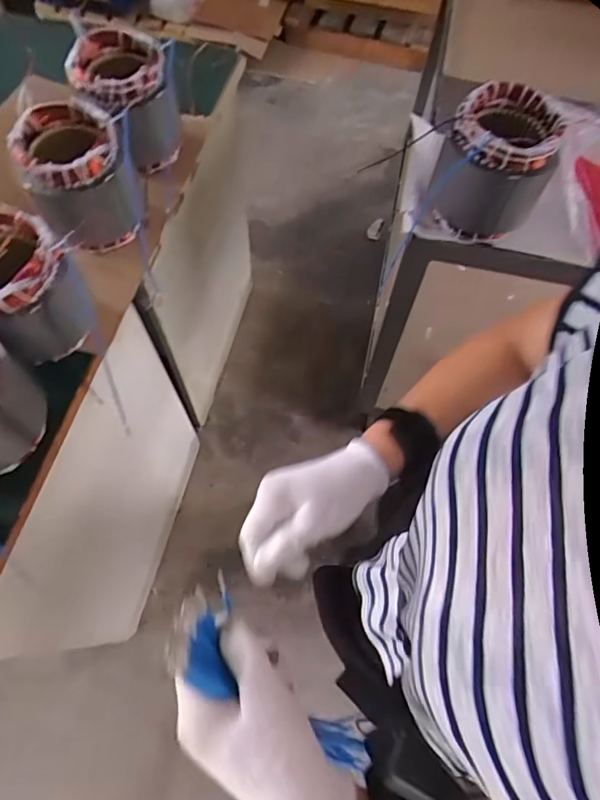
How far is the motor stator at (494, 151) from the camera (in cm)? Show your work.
Edges: (513, 82), (477, 240)
Actual size ~ 23.8 cm
Size in pixels = sqrt((513 - 477)**2 + (240 - 82)**2) = 162 px
Focal length ~ 490 px
Depth = focal length * actual size / size in pixels = 490 * 23.8 / 162 = 72.0 cm
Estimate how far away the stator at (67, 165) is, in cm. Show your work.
Edges: (79, 98), (79, 248)
Actual size ~ 22.4 cm
Size in pixels = 248 - 98 = 150 px
Depth = focal length * actual size / size in pixels = 490 * 22.4 / 150 = 73.2 cm
